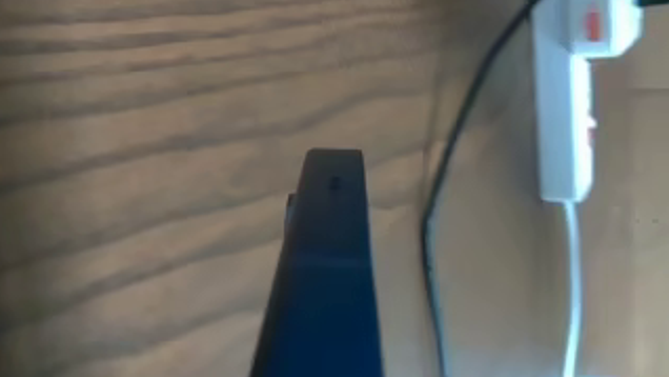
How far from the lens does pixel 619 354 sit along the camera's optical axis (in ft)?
2.688

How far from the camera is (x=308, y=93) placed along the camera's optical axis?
22.3cm

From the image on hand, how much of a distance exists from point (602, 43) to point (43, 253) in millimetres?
361

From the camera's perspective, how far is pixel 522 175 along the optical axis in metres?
0.443

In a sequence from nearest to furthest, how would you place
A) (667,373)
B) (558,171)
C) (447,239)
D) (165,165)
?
(165,165) < (447,239) < (558,171) < (667,373)

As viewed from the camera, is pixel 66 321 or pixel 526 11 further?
pixel 526 11

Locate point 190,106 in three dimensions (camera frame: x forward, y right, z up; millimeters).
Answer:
(176, -37, 21)

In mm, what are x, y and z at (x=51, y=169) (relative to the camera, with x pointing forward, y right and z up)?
(141, -59, 4)

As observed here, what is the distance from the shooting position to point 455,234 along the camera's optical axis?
342mm

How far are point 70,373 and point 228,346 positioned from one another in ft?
0.176

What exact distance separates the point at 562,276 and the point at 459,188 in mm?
245

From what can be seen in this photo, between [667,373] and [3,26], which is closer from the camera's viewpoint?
[3,26]

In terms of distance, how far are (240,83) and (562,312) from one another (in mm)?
437

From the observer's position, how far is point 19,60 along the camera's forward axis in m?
0.133

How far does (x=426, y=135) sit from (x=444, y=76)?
36mm

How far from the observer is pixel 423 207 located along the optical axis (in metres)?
0.308

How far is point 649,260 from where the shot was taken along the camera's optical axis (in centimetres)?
86.9

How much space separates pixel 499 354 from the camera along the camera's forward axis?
41.3 cm

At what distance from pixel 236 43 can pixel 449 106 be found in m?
0.160

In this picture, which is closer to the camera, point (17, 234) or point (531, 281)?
point (17, 234)

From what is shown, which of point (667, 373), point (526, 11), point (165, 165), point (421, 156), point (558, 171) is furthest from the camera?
point (667, 373)

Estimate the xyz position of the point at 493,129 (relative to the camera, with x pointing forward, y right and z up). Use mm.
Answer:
(389, 90, 33)

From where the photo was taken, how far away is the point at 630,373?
892 mm
